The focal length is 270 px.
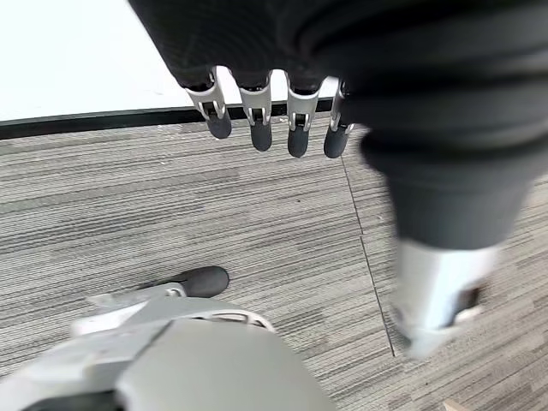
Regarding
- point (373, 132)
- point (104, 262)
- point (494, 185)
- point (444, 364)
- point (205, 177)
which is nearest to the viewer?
point (494, 185)

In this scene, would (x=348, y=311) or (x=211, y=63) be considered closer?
(x=211, y=63)

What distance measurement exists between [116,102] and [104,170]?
139mm

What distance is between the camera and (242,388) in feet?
0.28

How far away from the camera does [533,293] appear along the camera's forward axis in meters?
0.83

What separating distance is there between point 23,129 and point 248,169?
435mm

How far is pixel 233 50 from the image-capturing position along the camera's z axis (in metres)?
0.07

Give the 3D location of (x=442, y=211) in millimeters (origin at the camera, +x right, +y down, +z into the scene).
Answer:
(40, -2, 67)

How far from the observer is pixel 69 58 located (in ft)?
1.47

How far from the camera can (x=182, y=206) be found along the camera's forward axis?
574mm

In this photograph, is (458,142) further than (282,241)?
No

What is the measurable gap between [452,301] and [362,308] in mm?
627

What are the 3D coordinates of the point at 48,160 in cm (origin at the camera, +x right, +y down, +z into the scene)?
(-44.3, -11.4, 51.5)

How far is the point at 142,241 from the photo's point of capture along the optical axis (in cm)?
54.1

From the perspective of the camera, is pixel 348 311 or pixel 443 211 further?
pixel 348 311

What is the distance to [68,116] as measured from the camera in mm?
533

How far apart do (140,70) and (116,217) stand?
0.28 meters

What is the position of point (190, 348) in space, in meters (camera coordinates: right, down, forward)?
(-0.033, 0.047, 0.100)

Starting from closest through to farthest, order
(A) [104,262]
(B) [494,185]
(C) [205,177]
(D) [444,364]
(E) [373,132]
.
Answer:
(B) [494,185], (E) [373,132], (A) [104,262], (C) [205,177], (D) [444,364]

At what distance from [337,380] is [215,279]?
1.186 ft

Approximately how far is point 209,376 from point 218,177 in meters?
0.56

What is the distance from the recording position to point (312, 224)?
65.7 centimetres

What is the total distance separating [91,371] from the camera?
87 mm
